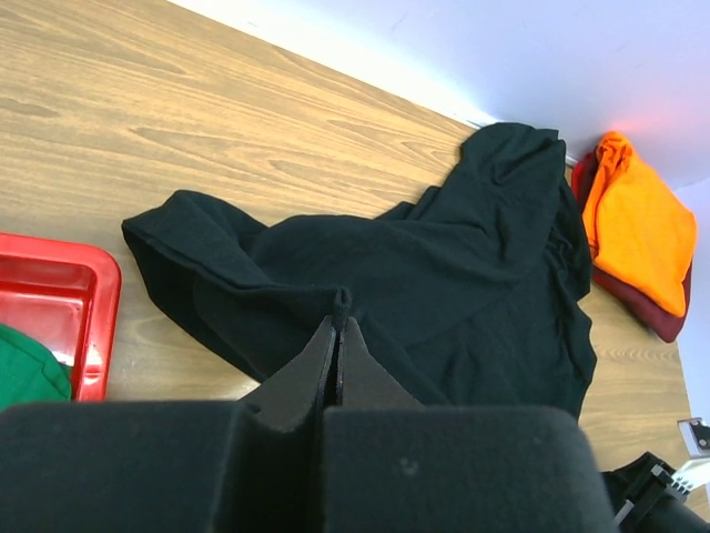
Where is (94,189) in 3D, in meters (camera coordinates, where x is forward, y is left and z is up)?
(0.339, 0.207, 0.065)

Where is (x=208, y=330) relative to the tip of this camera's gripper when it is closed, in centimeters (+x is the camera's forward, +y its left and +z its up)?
(19.0, 11.1, -2.7)

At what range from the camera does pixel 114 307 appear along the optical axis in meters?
0.258

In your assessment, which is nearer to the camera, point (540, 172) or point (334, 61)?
point (334, 61)

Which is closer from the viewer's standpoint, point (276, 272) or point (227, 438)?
point (227, 438)

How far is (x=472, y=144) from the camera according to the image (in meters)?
0.573

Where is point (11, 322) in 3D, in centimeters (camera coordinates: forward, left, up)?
(28.8, 23.2, -3.4)

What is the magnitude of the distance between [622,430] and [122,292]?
661 mm

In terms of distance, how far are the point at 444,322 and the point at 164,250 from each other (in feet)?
0.978

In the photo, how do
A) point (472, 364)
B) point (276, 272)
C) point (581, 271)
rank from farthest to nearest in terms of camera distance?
point (581, 271) > point (472, 364) > point (276, 272)

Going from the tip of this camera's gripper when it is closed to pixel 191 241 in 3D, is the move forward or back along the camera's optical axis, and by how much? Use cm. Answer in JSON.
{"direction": "forward", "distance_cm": 12.3}

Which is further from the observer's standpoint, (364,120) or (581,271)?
(581,271)

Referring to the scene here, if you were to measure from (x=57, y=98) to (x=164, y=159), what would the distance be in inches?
3.48

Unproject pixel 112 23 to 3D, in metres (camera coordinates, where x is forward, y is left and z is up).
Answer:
(0.376, 0.215, 0.217)

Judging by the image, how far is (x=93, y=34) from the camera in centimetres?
36.6

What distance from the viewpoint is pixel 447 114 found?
576 mm

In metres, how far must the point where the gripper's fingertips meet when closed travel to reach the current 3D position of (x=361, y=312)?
0.264

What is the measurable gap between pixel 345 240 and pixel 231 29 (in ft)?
0.808

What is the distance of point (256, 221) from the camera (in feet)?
1.250

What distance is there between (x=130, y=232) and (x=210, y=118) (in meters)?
0.151

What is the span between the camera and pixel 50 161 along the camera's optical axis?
12.89 inches

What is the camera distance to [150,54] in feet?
1.269

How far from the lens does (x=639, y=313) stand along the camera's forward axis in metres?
0.668

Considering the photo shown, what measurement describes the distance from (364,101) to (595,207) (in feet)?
1.193

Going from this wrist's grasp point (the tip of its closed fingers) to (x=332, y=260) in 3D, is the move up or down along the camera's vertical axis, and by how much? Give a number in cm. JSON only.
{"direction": "up", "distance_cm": 3.0}

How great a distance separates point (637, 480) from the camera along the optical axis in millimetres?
427

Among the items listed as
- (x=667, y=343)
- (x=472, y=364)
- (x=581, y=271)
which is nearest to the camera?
(x=472, y=364)
